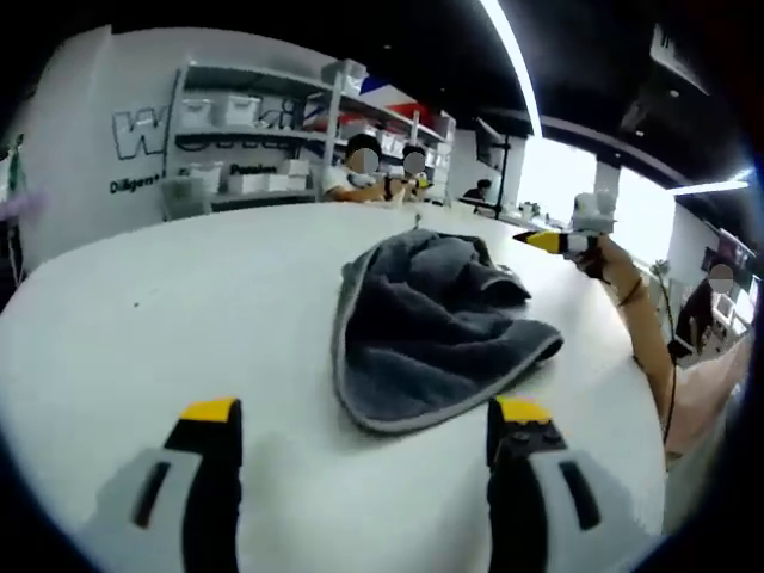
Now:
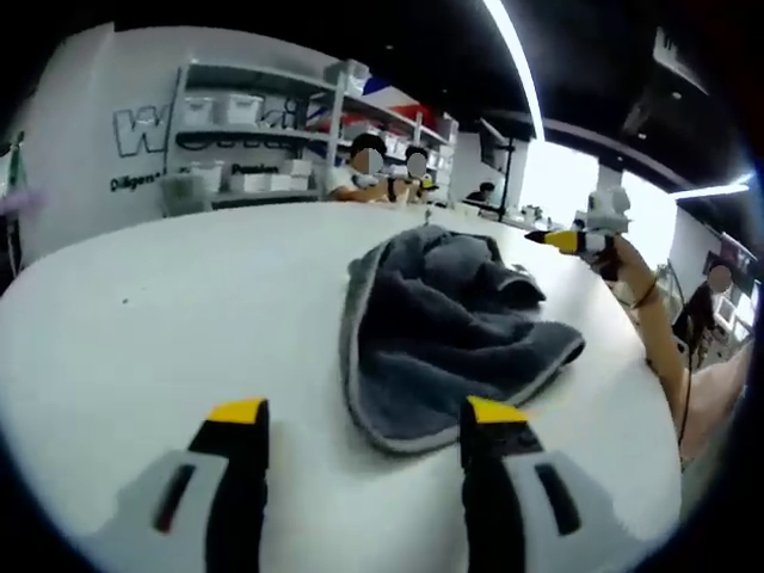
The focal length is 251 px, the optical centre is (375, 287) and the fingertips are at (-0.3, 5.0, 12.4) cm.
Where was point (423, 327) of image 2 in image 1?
[406, 326]
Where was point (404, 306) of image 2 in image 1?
[389, 307]
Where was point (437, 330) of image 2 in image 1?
[419, 328]
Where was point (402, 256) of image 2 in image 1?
[389, 260]
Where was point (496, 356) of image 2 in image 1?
[473, 351]
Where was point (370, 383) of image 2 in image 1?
[356, 373]
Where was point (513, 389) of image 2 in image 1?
[487, 382]
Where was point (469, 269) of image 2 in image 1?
[453, 270]
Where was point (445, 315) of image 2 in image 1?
[426, 315]
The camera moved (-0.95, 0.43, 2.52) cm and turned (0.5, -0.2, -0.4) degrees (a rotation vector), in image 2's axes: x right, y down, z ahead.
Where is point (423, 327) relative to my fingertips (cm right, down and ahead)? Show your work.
In image 1: (406, 326)
Lens distortion: small
Without the rotation = (406, 326) rotated by (-0.5, 0.2, 0.4) degrees = (407, 328)
Shift in x = 407 - 423 = -16 px
Pixels from centre = 407 - 375 = 32 px
Depth = (focal length * move right - pixels from centre * move ahead) / shift = (251 * (-0.95) - 32 * 2.52) / (-16) = (-238.45 - 80.64) / (-16) = -319.09 / (-16) = 19.9 cm
Right of the camera ≈ 3.9 cm
Down from the camera ≈ 3.3 cm
From the fingertips = (right, down, depth) - fingertips = (3.9, 3.3, 19.9) - (-0.3, 5.0, 12.4) = (4.2, -1.7, 7.5) cm
If I closed now, would that point be between the fingertips? no
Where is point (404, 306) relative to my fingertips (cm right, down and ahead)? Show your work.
In image 1: (389, 307)
Lens distortion: small
Without the rotation = (389, 307) rotated by (-0.5, 0.2, 0.4) degrees = (390, 309)
Shift in x = 390 - 404 = -14 px
Pixels from centre = 390 - 375 = 15 px
Depth = (focal length * move right - pixels from centre * move ahead) / shift = (251 * (-0.95) - 15 * 2.52) / (-14) = (-238.45 - 37.8) / (-14) = -276.25 / (-14) = 19.7 cm
Right of the camera = (x - centre x) * depth / focal length = (404 - 375) * 19.7 / 251 = 2.3 cm
Down from the camera = (y - centre y) * depth / focal length = (306 - 287) * 19.7 / 251 = 1.5 cm
From the fingertips = (right, down, depth) - fingertips = (2.3, 1.5, 19.7) - (-0.3, 5.0, 12.4) = (2.6, -3.5, 7.3) cm
If I closed now, would that point be between the fingertips? no
